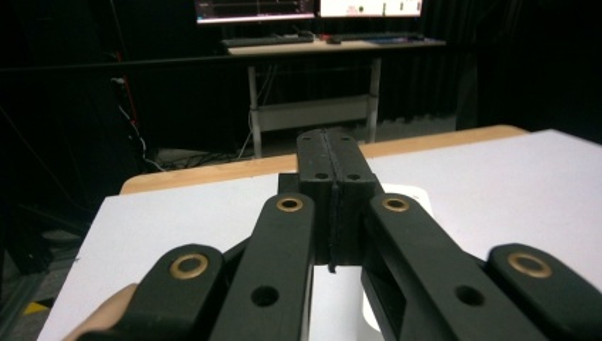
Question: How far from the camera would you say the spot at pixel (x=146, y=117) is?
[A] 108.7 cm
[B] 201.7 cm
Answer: B

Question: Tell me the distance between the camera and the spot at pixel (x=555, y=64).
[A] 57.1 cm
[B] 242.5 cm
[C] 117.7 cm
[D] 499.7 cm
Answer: C

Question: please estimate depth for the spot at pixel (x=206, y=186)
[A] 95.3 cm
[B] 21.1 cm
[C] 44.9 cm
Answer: C

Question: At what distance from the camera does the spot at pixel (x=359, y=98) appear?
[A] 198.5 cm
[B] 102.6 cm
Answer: A

